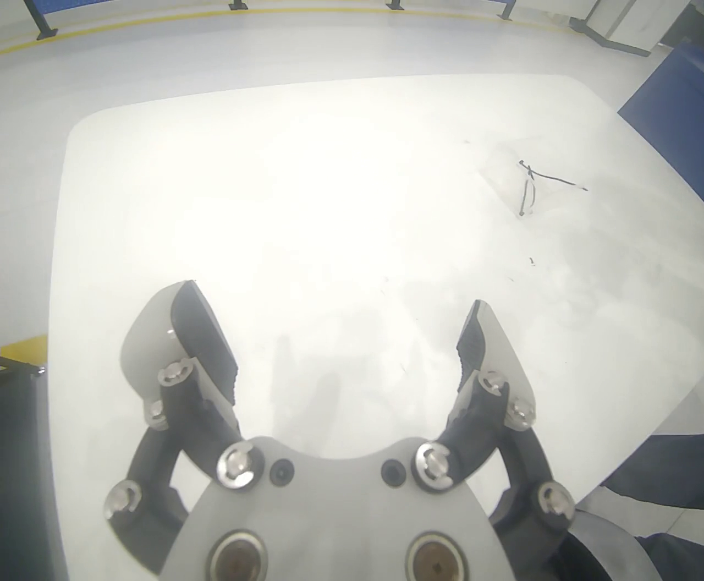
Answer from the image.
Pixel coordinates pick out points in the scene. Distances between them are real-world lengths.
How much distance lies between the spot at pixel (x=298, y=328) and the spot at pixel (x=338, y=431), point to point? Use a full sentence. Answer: From the spot at pixel (x=298, y=328) to the spot at pixel (x=338, y=431) it is 9.1 cm.
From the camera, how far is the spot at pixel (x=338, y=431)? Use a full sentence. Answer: The picture puts the spot at pixel (x=338, y=431) at a depth of 20.6 cm.
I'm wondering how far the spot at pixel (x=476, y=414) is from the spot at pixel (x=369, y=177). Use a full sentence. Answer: Measured in 3D, the distance from the spot at pixel (x=369, y=177) to the spot at pixel (x=476, y=414) is 31.8 cm.
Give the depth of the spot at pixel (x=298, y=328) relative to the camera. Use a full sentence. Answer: Measured from the camera, the spot at pixel (x=298, y=328) is 23.9 cm away.
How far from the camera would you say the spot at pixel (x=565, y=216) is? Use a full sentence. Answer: The depth at the spot at pixel (x=565, y=216) is 34.6 cm.
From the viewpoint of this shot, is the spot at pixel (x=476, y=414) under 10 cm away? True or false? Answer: True.
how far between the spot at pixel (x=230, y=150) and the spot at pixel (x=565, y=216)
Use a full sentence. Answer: Between the spot at pixel (x=230, y=150) and the spot at pixel (x=565, y=216), the distance is 45.6 cm.
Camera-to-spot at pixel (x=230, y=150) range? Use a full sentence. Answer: The spot at pixel (x=230, y=150) has a depth from the camera of 33.0 cm.
